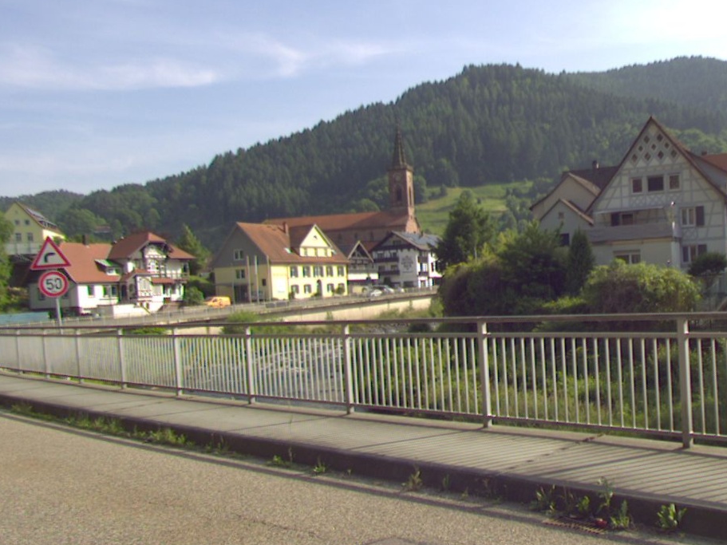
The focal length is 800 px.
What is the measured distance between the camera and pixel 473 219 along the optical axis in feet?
231

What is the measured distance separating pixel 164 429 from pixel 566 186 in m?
71.1

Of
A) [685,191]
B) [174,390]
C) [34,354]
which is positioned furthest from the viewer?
[685,191]

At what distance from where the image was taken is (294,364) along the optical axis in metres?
11.2

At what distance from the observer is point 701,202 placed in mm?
53882

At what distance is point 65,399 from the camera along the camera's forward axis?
1391 centimetres

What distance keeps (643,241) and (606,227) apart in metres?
5.48

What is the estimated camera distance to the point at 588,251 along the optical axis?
2046 inches

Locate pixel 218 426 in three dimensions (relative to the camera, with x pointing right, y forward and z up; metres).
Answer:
(-1.67, 9.72, -1.77)

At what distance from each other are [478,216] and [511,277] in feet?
57.5

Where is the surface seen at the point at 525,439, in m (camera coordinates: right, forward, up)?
(6.57, 31.55, -6.58)

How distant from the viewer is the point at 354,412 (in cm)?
971

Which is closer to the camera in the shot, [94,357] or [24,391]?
[24,391]

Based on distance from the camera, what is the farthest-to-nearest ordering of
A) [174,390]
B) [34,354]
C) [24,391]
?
[34,354], [24,391], [174,390]

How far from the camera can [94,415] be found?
12317 mm

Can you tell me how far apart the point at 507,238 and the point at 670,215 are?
11867mm

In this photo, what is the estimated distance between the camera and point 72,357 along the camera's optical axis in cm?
1822

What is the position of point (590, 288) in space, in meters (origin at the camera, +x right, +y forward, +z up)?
(12.91, 44.07, -0.84)

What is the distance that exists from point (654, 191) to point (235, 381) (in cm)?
4944

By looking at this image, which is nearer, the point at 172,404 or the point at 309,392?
the point at 309,392

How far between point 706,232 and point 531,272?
504 inches

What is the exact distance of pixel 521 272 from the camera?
55.2 m

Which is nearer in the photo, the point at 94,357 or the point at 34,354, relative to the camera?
the point at 94,357
